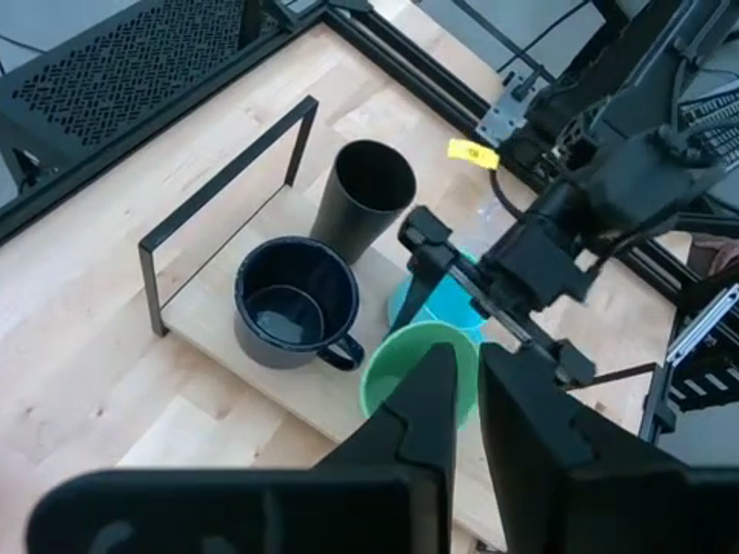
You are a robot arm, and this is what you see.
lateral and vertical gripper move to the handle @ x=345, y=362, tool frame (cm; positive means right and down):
-8.2, 17.1
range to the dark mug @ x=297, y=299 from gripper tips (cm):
41.1
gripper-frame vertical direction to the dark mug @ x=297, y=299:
down
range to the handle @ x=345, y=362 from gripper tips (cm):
36.3
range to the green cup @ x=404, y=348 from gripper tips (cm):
25.9
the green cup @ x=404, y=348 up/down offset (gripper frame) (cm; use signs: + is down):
11.5
